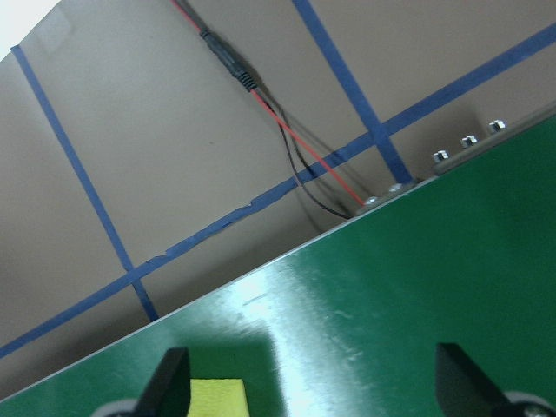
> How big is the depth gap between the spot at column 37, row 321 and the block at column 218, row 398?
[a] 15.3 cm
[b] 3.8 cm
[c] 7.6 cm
[a]
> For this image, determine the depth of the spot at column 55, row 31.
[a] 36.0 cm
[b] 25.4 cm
[a]
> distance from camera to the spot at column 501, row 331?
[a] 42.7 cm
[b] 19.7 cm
[b]
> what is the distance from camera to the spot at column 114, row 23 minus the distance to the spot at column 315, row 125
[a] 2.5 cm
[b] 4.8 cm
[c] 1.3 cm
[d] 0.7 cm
[b]
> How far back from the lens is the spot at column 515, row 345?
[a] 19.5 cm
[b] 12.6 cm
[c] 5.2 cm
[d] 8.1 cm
[a]
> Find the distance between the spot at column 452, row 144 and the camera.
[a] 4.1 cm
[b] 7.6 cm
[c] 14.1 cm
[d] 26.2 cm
[d]
